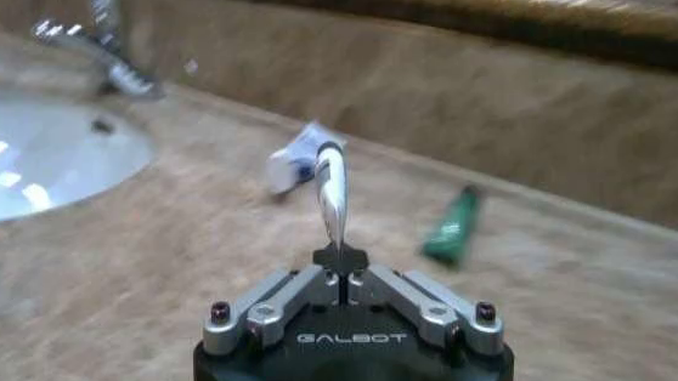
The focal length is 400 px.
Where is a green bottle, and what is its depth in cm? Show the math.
Position in the image: (445, 244)
Edge pixels: (443, 217), (471, 231)
Size in pixels = √((471 - 443)² + (231 - 217)²) = 31 px
Physical size ≈ 2.7 cm
Distance = focal length × physical size / size in pixels = 400 × 2.7 / 31 = 34.8 cm
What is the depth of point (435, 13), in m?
0.495
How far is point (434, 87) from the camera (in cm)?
51.3
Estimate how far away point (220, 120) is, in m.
0.576
